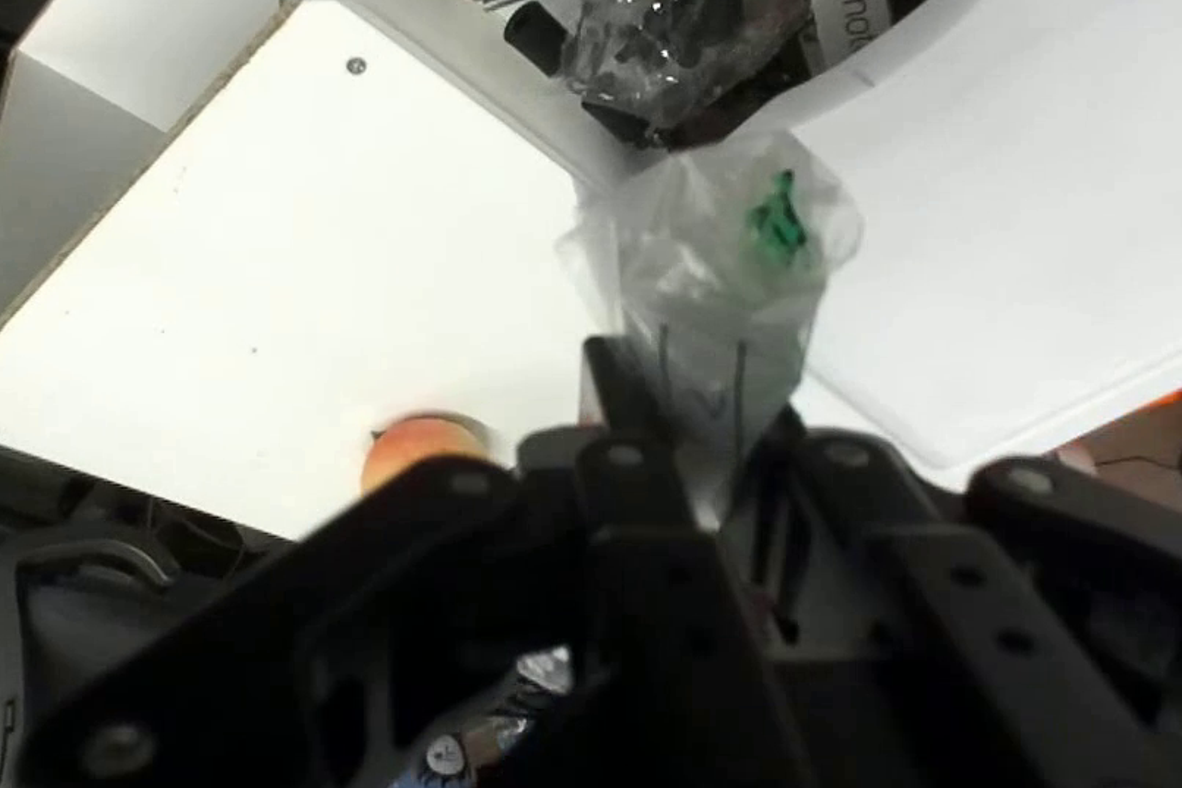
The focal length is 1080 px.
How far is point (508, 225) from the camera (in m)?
0.494
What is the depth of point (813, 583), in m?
0.121
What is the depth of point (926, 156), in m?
0.258
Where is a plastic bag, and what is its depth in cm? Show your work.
Pixel: (744, 272)
Opposite edges: (639, 354), (861, 224)
Apparent size = √((861 - 639)² + (354 - 224)²) = 257 px
Actual size ≈ 3.7 cm
Distance from the camera = focal length · actual size / apparent size = 1080 · 3.7 / 257 = 15.5 cm
